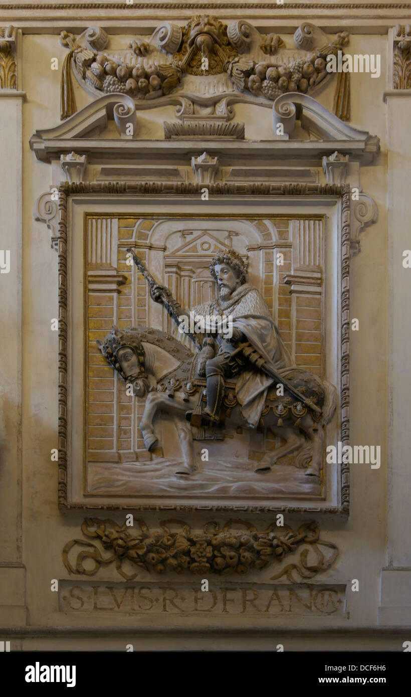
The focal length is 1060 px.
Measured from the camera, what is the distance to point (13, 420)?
21.6 ft

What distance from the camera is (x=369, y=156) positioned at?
6777mm

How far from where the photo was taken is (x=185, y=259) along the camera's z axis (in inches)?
264

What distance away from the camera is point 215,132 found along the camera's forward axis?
6777 millimetres

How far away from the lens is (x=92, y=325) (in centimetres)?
665

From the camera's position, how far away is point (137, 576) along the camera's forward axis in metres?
6.41

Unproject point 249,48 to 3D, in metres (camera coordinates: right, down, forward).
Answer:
(0.29, -1.96, 6.93)

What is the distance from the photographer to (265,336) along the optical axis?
6453 millimetres

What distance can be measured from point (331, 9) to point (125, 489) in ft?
11.1

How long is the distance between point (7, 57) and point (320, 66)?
2032mm

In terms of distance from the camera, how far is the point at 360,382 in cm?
659

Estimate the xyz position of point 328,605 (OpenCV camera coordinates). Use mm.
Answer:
(743, 1550, 6398)

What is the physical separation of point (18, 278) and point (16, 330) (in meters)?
0.33

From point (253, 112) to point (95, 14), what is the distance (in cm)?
122

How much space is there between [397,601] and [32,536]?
2.24 meters

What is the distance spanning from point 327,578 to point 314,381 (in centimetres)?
119

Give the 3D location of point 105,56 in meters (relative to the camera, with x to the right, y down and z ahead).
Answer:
(-0.65, -1.88, 6.84)

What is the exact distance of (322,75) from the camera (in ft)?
22.6
